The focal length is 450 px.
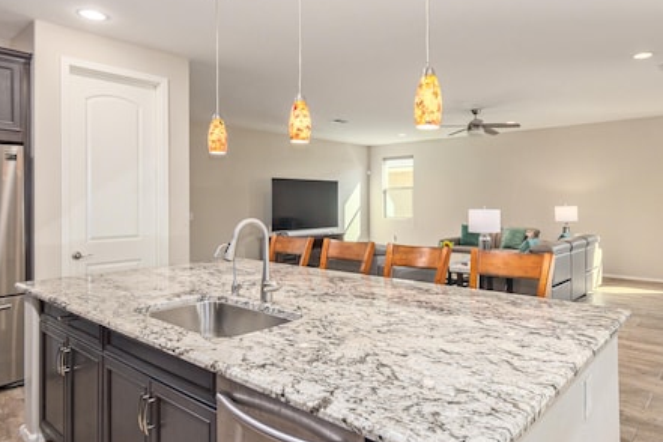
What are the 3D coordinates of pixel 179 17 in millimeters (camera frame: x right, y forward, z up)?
(-1025, 3177, 1398)

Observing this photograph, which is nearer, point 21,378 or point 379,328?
point 379,328

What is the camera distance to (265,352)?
1.34 m

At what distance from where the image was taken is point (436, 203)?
29.8 feet

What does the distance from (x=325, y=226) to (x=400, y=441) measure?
809 centimetres

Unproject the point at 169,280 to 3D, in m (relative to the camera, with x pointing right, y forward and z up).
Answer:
(-0.86, 2.56, -0.31)

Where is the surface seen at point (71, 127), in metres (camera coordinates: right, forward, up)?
(-1.87, 3.49, 0.69)

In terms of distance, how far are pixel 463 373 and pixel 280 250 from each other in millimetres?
2309

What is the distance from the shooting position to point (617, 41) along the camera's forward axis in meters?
3.30

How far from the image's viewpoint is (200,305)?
2.13 m

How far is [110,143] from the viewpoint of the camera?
370 centimetres

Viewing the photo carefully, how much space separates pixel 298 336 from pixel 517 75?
394cm

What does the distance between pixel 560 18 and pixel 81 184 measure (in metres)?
3.64

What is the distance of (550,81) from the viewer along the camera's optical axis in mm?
4545

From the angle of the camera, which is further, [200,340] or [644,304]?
[644,304]

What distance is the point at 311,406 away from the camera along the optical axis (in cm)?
100

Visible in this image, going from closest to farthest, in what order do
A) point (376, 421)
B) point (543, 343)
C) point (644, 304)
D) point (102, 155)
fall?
1. point (376, 421)
2. point (543, 343)
3. point (102, 155)
4. point (644, 304)

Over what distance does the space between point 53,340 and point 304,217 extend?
6.23m

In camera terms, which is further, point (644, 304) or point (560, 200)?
point (560, 200)

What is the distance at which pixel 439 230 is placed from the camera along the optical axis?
29.8 feet

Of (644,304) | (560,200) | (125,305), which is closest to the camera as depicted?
(125,305)

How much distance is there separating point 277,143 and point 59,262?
5209 millimetres

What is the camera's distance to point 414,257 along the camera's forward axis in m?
2.53
